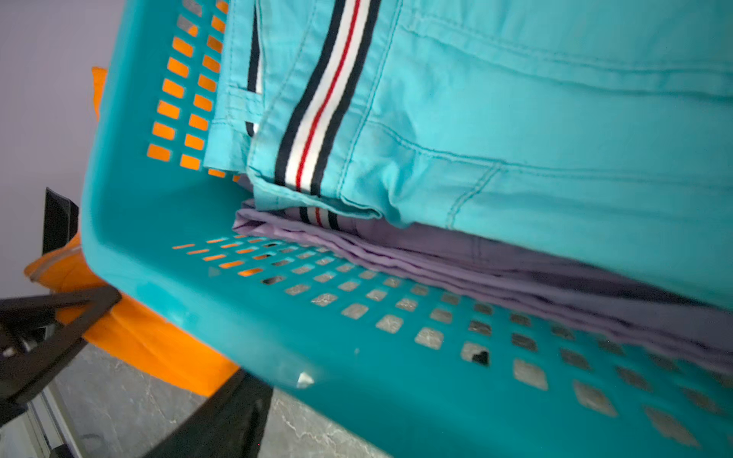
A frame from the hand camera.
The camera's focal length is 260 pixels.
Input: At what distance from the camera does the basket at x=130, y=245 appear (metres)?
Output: 0.109 m.
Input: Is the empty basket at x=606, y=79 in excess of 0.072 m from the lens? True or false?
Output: Empty basket not found.
